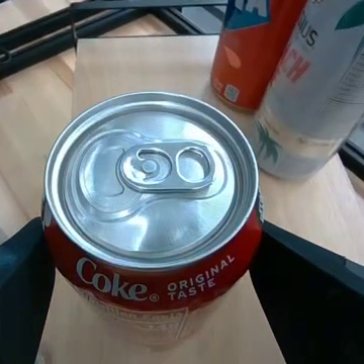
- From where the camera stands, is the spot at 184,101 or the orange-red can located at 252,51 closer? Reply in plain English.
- In the comparison between the spot at 184,101 and the orange-red can located at 252,51, the closer to the camera is the spot at 184,101.
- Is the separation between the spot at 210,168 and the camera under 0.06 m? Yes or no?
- no
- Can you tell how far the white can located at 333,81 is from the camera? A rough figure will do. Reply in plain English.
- The camera depth at the white can located at 333,81 is 0.16 m.
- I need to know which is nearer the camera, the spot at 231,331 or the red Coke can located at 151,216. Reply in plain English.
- Between the spot at 231,331 and the red Coke can located at 151,216, the one that comes first in depth is the red Coke can located at 151,216.
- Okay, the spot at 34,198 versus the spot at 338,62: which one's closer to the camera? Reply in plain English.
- Of the two, the spot at 34,198 and the spot at 338,62, the one nearest the camera is the spot at 338,62.
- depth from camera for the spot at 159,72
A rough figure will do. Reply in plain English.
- Looking through the camera, the spot at 159,72 is about 0.28 m away.
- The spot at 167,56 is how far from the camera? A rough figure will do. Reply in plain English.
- The camera sees the spot at 167,56 at a depth of 0.29 m.
